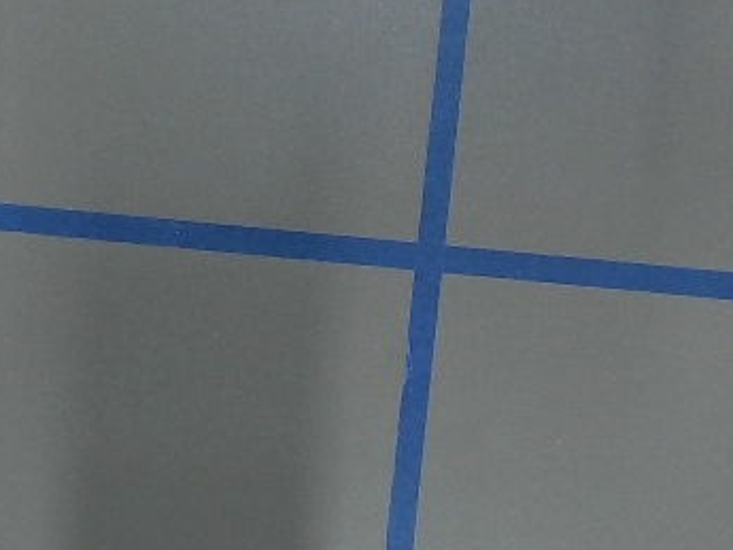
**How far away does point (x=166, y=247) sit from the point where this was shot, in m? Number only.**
0.376

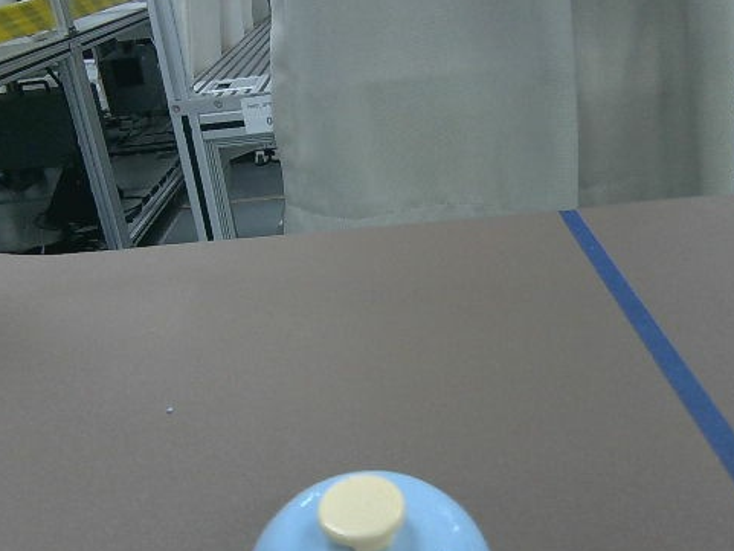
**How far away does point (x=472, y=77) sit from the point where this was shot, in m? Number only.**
0.942

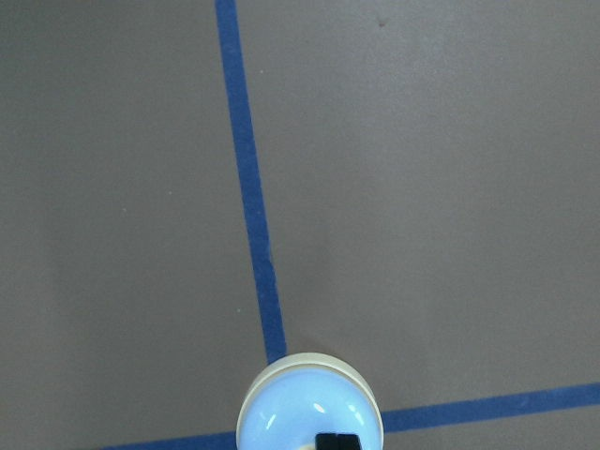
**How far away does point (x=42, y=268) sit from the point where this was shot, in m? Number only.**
0.206

